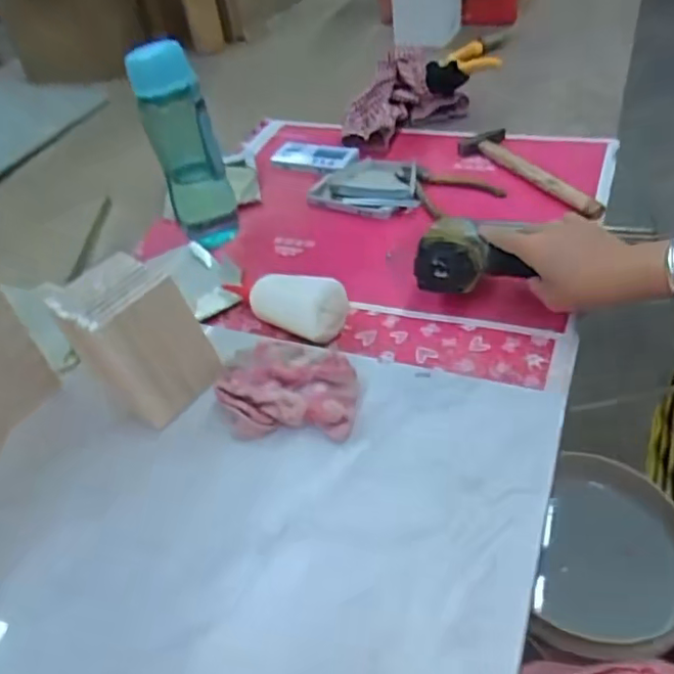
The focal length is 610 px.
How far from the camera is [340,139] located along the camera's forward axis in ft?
3.089

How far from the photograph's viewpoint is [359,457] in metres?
0.504

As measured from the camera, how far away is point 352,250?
2.465 feet

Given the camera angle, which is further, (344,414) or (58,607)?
(344,414)

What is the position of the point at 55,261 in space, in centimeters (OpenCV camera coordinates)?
(-42.5, -11.4, 93.5)

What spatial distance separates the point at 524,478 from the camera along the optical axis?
18.39 inches

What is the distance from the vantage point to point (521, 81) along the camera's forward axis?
110.4 centimetres

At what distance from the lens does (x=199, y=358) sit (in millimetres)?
569

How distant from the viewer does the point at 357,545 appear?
0.451 metres

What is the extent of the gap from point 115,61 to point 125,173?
496 millimetres

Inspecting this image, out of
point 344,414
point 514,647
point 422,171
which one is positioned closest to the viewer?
point 514,647

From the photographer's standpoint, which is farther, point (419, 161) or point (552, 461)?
point (419, 161)

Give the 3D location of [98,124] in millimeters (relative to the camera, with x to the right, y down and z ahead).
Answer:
(-395, -353, 1029)

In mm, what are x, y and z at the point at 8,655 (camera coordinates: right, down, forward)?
(-219, 213, 410)

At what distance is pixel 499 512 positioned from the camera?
0.451 meters

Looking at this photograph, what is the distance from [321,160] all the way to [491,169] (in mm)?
241

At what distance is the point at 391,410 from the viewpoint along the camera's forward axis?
53.5 centimetres

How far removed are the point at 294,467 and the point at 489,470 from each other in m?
0.157

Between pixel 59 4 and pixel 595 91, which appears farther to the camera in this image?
pixel 59 4

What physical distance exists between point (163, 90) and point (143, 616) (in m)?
0.513

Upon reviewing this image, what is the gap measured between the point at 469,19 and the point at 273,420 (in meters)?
1.141

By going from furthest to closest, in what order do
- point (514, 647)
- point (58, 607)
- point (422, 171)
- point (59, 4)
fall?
point (59, 4)
point (422, 171)
point (58, 607)
point (514, 647)

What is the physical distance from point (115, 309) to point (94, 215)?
48.7 cm
